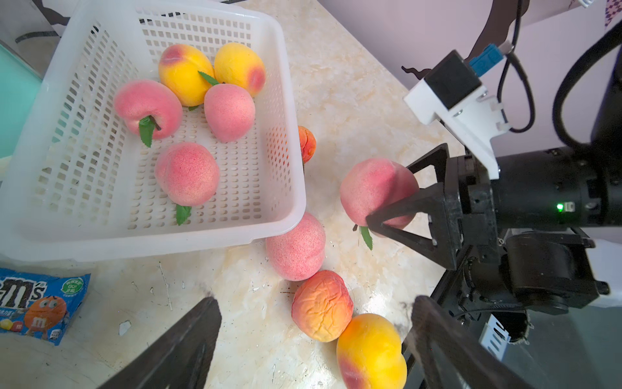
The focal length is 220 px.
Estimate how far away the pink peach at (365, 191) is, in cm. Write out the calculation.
Real size ≈ 7.5 cm
Edges: (343, 207), (403, 166)
Apparent size = √((403 − 343)² + (207 − 166)²) = 73 px
Distance from the camera = focal length × real size ÷ apparent size = 220 × 7.5 ÷ 73 = 22.6 cm
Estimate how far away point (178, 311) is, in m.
0.263
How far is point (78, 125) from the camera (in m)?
0.245
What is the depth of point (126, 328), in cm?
24.5
